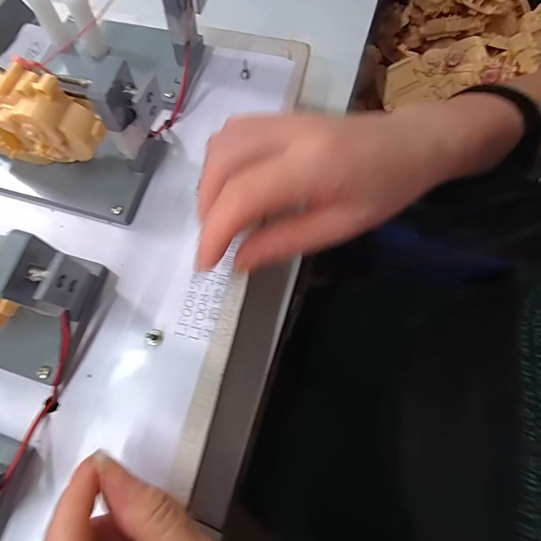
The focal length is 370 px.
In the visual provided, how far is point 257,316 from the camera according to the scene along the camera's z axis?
301 mm

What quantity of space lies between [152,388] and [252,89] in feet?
0.70

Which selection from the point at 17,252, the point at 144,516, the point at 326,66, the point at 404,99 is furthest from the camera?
the point at 404,99

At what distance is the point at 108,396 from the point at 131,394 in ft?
0.04

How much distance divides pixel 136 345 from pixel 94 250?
0.07m

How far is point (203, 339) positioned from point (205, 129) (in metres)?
0.15

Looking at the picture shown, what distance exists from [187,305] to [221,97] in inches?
6.24

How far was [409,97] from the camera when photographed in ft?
1.85

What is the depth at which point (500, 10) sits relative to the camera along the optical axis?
0.60 metres

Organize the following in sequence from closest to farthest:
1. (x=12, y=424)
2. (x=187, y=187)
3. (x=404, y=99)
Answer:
(x=12, y=424)
(x=187, y=187)
(x=404, y=99)

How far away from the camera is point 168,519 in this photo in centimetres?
16.6

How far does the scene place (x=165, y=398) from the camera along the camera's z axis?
20.6 cm

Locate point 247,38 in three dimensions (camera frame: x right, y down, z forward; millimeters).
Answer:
(-19, -190, 276)

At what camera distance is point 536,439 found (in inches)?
8.90

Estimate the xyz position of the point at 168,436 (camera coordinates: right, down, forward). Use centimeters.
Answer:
(-5.5, 8.4, 20.2)

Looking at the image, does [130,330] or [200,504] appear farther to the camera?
[200,504]

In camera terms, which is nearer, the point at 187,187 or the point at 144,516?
the point at 144,516

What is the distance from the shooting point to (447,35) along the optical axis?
61.5 centimetres

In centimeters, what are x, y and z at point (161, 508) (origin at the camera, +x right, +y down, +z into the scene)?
(-4.7, 9.6, 16.6)

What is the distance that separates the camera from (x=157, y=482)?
0.20 m

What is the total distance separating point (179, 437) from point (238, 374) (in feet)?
0.30

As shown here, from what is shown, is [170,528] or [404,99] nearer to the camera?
[170,528]

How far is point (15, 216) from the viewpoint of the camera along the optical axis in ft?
0.73
